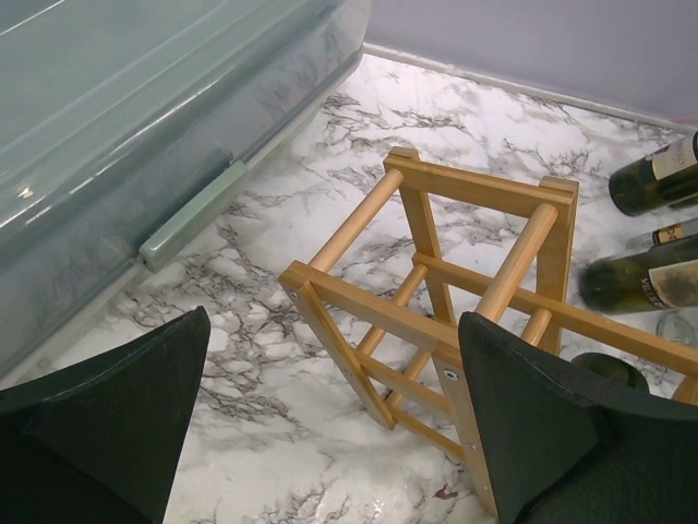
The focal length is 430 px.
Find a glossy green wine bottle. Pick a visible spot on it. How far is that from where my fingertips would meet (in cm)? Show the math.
Where the fingertips would meet: pixel (333, 321), depth ≈ 14.9 cm
Glossy green wine bottle: pixel (662, 179), depth ≈ 54.1 cm
Ahead = object depth - fingertip depth = 54.1 - 14.9 = 39.2 cm
Right of the fingertips ≈ 40.4 cm
Down from the fingertips ≈ -13.1 cm
Straight-line distance = √(ahead² + right² + down²) = √(39.2² + 40.4² + (-13.1)²) = 57.8 cm
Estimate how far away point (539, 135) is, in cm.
58.7
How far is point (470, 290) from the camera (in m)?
0.353
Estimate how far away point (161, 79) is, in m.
0.200
